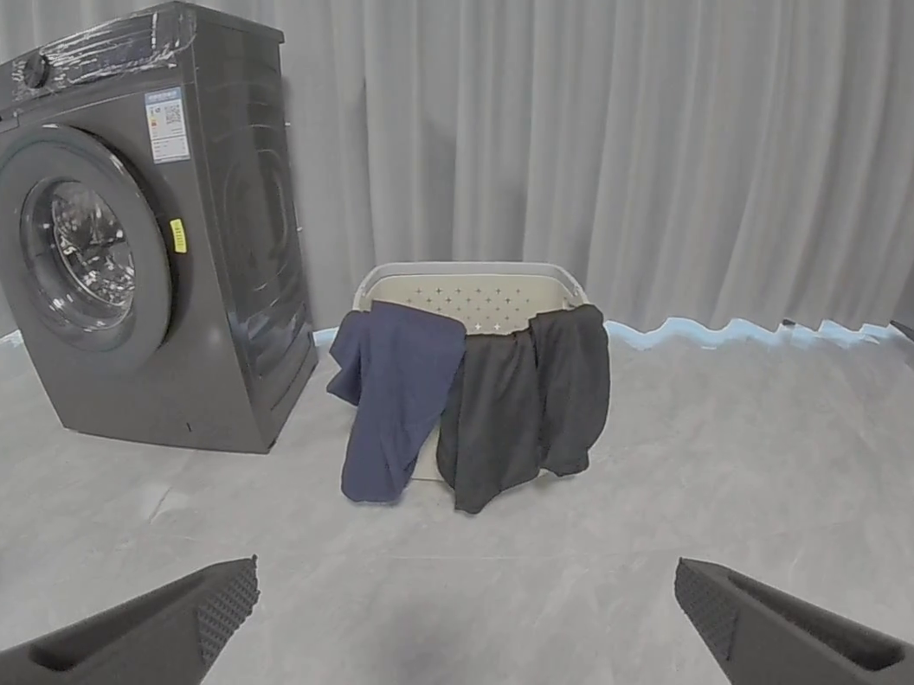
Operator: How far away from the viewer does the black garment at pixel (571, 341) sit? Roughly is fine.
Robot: 66 centimetres
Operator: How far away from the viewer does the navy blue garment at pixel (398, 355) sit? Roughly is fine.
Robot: 66 centimetres
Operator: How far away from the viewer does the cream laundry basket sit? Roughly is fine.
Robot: 92 centimetres
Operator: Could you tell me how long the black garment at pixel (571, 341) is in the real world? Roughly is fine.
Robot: 25 centimetres
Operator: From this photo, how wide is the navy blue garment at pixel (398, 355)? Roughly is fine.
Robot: 19 centimetres
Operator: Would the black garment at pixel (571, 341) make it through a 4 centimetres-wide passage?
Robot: nope
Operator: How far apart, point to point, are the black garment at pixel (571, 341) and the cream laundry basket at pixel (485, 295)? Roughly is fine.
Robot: 30 centimetres
